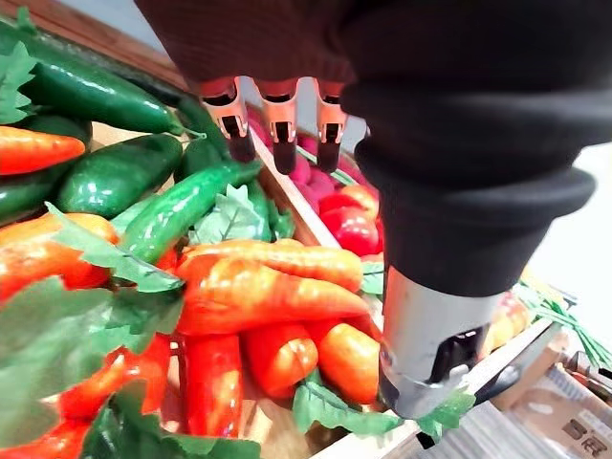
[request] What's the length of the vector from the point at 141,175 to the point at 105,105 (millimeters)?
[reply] 62 millimeters
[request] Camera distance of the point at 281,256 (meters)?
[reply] 0.207 meters
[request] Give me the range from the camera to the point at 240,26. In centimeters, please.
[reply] 7.1 centimeters
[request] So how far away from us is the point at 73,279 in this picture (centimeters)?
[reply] 15.2 centimeters
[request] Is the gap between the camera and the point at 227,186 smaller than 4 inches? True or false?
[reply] false
